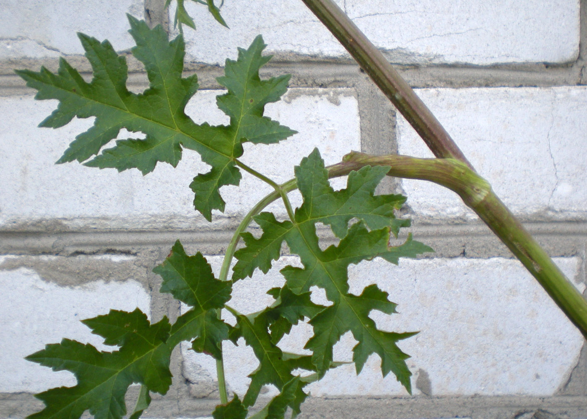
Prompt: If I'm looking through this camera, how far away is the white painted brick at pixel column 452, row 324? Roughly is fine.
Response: 14 inches.

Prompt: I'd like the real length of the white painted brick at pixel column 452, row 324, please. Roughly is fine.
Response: 10 inches.

